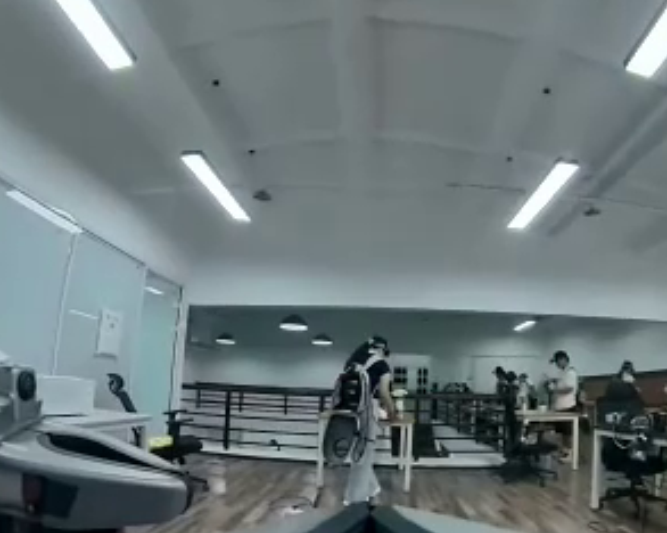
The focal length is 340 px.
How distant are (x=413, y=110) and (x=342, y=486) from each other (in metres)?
3.800

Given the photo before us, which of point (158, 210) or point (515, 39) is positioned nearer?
point (515, 39)

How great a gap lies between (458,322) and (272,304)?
290.2 centimetres

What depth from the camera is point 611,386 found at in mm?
2459

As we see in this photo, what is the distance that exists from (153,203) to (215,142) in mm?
1231

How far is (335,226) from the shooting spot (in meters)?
4.872

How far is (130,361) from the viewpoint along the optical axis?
11.658 feet

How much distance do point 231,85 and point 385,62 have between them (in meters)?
1.404

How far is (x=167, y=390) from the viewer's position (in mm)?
4238

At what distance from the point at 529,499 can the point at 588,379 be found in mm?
3445

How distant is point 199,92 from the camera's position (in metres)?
3.076

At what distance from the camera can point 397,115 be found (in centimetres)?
335.8

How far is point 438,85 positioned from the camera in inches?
116.07

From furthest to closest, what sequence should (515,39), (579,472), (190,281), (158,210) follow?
(190,281) > (158,210) > (579,472) > (515,39)

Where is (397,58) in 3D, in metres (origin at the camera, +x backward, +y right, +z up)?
(-2.760, 0.492, 1.765)

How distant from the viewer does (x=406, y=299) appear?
4.463 metres

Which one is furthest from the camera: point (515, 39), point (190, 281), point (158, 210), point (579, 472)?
point (190, 281)

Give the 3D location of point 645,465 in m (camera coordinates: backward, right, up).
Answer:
(-1.702, 2.384, -1.404)

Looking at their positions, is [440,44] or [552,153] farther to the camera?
[552,153]

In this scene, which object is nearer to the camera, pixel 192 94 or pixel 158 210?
pixel 192 94

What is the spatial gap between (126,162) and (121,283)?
132.1 centimetres

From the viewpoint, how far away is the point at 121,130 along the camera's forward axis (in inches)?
132.36

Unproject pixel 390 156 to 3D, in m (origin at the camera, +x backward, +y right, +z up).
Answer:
(-3.917, 0.626, 1.269)
